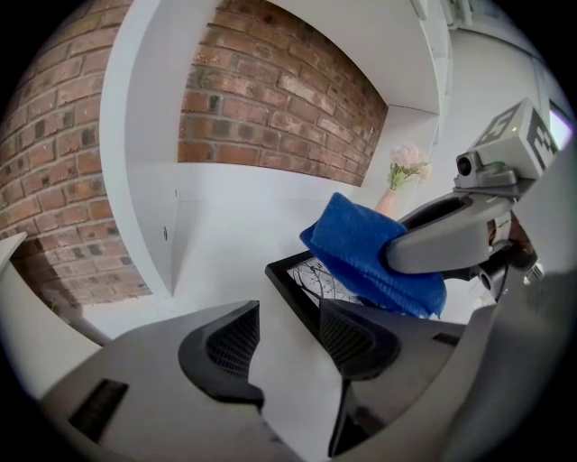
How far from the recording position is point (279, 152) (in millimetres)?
386

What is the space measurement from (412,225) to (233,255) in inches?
7.74

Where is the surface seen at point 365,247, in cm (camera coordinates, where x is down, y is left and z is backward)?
(1.1, -5.3, -8.6)

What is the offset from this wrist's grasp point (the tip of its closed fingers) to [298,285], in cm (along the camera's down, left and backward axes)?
(0.3, -0.3, -2.6)

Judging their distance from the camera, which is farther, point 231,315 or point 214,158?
point 214,158

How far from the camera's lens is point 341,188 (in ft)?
1.73

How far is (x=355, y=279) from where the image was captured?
0.347 feet

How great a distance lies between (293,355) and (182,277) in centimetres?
12.8

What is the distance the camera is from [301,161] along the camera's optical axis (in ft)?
1.46

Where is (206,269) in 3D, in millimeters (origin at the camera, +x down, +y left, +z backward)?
(42, 90, -134)

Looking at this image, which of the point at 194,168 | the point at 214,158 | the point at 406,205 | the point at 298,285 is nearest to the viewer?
the point at 298,285

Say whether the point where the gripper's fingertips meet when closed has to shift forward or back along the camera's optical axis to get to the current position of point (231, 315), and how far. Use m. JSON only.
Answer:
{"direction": "back", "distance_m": 0.044}

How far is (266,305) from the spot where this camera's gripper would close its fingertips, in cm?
3.6

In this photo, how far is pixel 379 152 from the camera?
493 mm

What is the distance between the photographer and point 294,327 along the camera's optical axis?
0.356 ft

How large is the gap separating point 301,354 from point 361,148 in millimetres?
798

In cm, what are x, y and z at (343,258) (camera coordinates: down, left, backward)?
(1.9, -3.7, -8.9)

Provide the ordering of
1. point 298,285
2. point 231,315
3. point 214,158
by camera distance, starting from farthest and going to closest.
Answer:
1. point 214,158
2. point 298,285
3. point 231,315

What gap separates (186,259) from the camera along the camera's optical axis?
0.14 metres

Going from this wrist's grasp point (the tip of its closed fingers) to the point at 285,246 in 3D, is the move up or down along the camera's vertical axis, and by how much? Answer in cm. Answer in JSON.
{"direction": "up", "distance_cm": 3.0}

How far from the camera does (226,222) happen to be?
0.715 ft

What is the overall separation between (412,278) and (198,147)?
0.43 metres

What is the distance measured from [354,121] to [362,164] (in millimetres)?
258

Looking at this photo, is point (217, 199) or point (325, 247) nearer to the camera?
point (325, 247)

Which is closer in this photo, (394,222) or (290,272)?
(394,222)

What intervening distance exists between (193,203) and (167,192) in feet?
0.39

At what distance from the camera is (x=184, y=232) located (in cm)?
17.0
